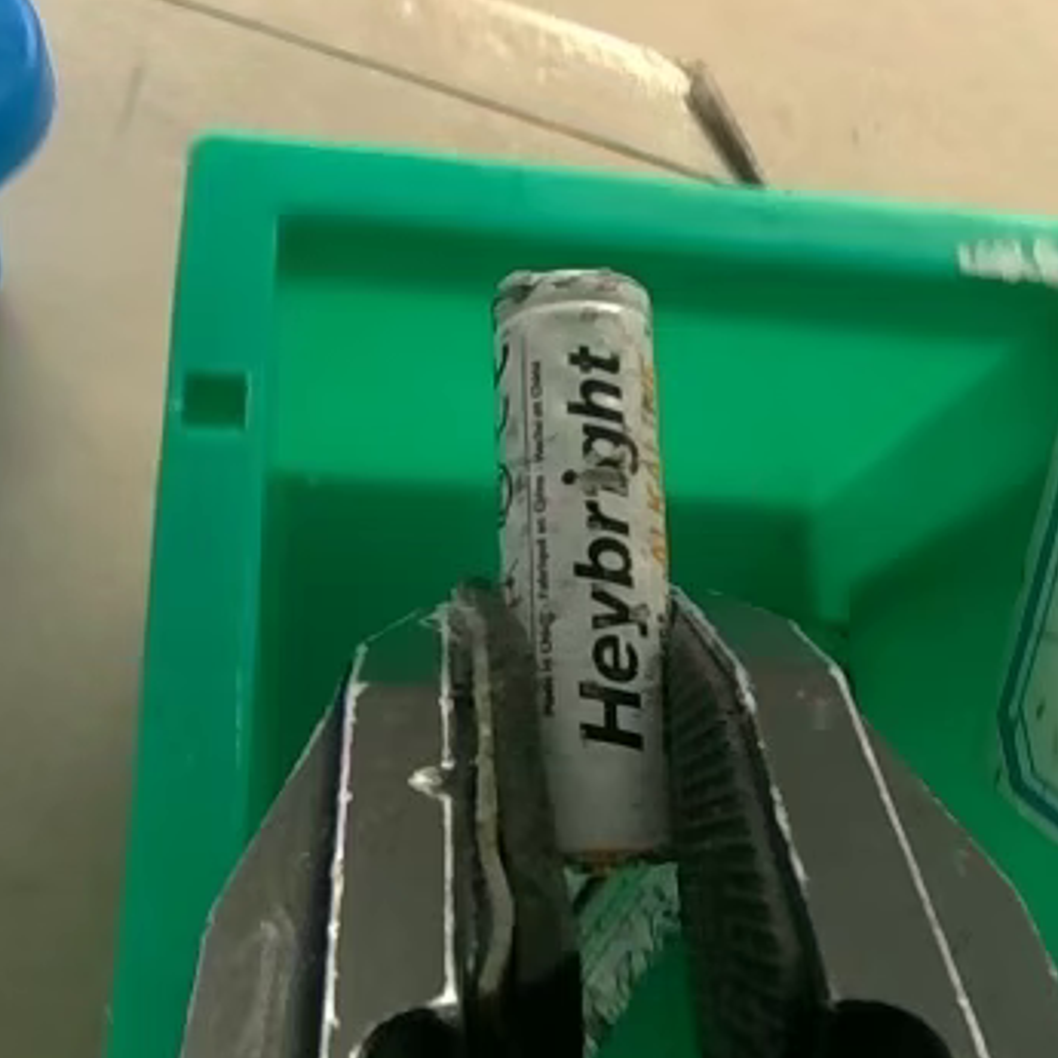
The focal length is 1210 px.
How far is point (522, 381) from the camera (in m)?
0.100
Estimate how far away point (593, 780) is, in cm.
8.5
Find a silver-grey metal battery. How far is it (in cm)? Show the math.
Pixel: (578, 562)
Edge pixels: (505, 573), (667, 562)
Size in pixels = √((667 − 505)² + (573 − 562)²) = 162 px
Actual size ≈ 1.3 cm
Distance from the camera = focal length × actual size ÷ size in pixels = 1210 × 1.3 ÷ 162 = 9.7 cm
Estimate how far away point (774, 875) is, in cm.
6.3
